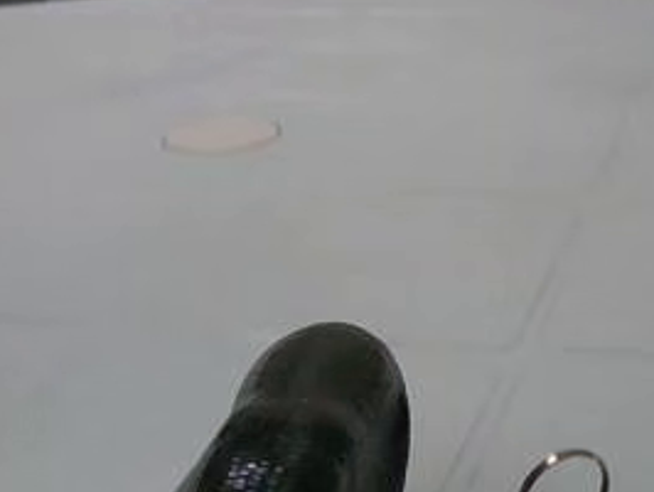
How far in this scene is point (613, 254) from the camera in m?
0.320

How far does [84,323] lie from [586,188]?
18.7 centimetres

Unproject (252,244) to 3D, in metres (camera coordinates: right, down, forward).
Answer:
(-0.024, 0.000, 0.348)

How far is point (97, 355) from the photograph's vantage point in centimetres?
28.7

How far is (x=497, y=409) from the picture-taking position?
244 mm

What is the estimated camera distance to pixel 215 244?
0.351 metres

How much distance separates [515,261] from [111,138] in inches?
8.81

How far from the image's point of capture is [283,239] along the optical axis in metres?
0.351

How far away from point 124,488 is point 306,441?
0.543ft

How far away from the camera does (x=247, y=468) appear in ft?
0.237

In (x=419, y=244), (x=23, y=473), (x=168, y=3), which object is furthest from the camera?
(x=168, y=3)

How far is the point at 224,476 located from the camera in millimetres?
72

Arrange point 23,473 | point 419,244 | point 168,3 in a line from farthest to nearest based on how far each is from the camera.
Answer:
point 168,3
point 419,244
point 23,473

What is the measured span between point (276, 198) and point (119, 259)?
7.0 cm

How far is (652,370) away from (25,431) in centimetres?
15.8

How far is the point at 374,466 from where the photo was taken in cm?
8.8

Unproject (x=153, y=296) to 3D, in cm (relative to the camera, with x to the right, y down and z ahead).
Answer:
(-5.1, 1.6, 31.7)

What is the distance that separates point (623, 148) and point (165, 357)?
225mm

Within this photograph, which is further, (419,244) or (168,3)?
(168,3)

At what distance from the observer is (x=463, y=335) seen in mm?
280

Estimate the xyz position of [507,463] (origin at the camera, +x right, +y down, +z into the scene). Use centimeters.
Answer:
(4.1, 5.0, 22.3)
